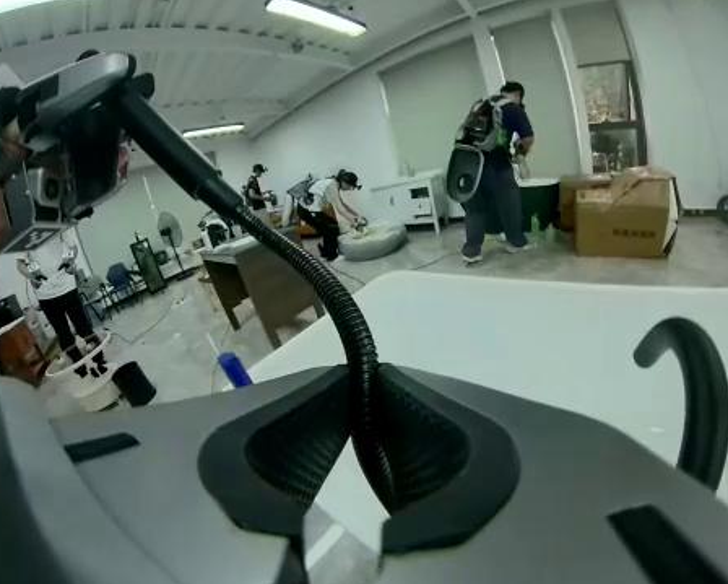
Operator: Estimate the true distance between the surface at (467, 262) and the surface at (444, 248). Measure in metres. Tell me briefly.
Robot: Roughly 0.48 m.
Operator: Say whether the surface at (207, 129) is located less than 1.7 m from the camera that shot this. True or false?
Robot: false
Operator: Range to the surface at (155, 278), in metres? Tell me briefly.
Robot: 3.88 m or so.
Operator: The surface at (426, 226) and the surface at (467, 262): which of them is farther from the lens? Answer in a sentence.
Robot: The surface at (426, 226) is the farther one.
